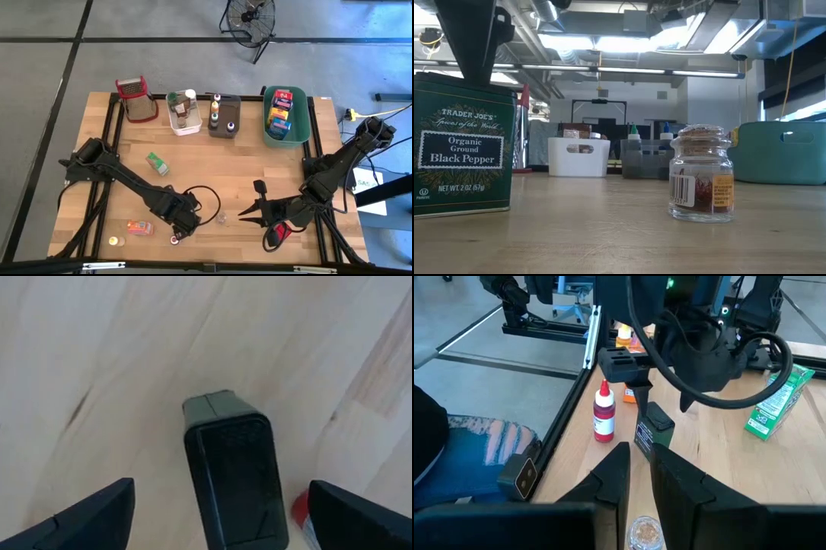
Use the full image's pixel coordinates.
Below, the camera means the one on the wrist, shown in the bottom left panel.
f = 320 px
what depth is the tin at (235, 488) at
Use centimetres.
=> The depth is 11.4 cm.
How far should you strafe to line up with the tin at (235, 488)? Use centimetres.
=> My estimate is 0.6 cm to the right.
